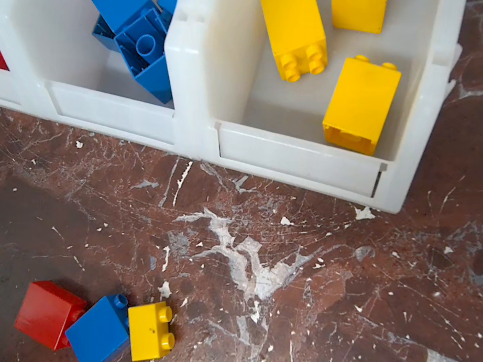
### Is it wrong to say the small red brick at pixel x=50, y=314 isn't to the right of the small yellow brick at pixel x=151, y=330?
no

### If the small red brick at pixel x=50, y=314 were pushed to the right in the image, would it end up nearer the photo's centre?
yes

